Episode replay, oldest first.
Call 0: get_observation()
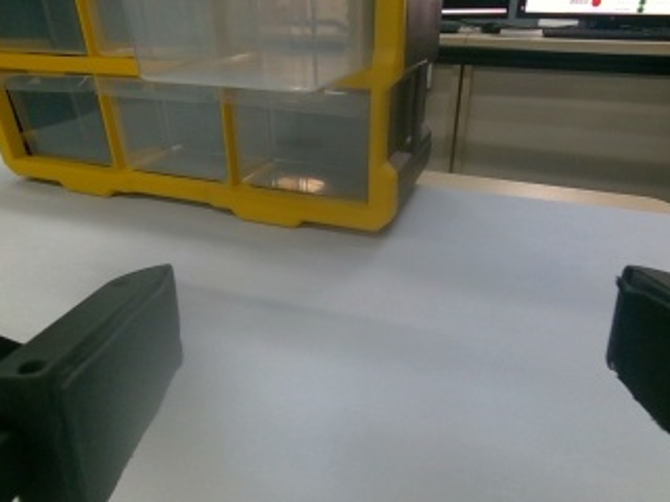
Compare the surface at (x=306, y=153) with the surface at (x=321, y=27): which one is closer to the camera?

The surface at (x=321, y=27)

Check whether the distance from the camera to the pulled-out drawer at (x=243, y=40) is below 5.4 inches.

No

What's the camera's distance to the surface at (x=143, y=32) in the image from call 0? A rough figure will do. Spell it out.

Ten inches

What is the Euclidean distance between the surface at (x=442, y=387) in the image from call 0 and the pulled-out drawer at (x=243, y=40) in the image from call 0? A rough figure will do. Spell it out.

Eight inches

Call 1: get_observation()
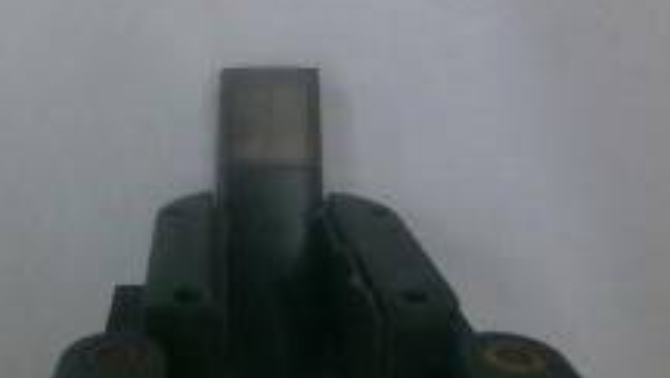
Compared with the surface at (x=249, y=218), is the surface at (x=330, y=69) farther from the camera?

Yes

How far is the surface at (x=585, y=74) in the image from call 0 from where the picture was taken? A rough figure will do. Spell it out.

Fifty-three inches

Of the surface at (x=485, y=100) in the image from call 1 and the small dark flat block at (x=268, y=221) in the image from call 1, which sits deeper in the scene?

The surface at (x=485, y=100) in the image from call 1

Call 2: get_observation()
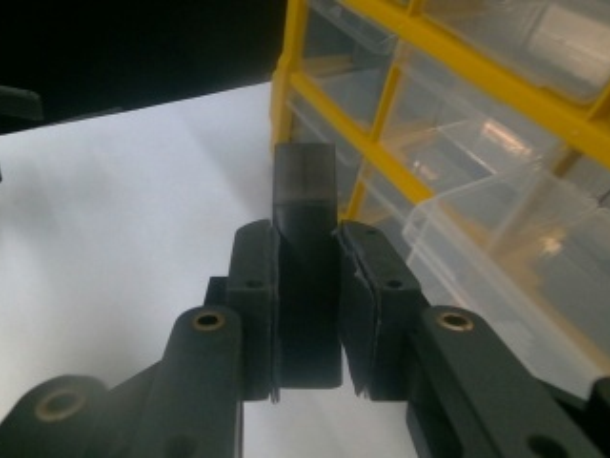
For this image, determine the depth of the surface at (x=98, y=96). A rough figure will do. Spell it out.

Twenty-six inches

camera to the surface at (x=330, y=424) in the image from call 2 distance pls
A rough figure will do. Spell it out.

Twelve inches

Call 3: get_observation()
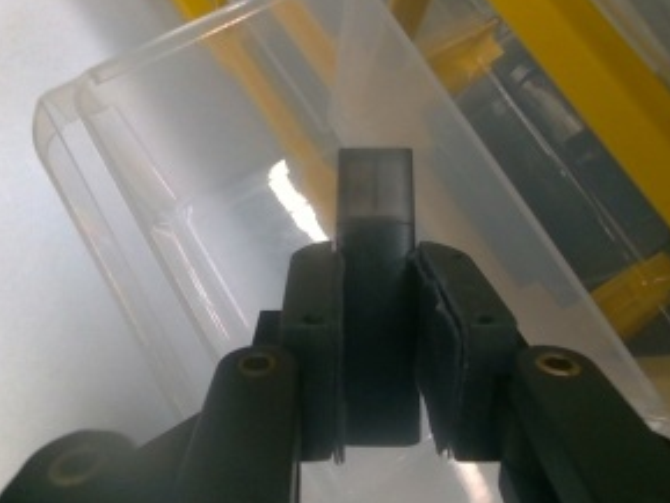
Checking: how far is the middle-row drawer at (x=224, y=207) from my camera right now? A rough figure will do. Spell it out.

Twelve inches

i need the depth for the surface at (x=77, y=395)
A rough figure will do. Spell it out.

Eleven inches

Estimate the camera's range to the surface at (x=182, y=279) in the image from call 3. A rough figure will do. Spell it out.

Eleven inches

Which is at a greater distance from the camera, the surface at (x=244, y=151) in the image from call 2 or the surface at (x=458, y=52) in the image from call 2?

The surface at (x=244, y=151) in the image from call 2

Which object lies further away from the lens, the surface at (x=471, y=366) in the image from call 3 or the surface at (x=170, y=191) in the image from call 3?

The surface at (x=170, y=191) in the image from call 3

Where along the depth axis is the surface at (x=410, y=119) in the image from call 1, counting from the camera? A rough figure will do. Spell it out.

Five inches

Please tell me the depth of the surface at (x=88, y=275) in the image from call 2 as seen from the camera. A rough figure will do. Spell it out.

Fourteen inches

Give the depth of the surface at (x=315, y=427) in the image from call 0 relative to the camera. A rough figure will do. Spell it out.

Eight inches

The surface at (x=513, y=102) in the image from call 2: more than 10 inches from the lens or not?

No

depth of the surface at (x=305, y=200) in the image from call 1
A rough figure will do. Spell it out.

Four inches

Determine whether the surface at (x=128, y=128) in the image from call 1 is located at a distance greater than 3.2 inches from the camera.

Yes

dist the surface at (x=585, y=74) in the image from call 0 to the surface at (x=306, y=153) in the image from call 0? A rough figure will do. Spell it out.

Fifty-three inches

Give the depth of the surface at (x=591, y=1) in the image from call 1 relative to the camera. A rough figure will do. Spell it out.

Five inches

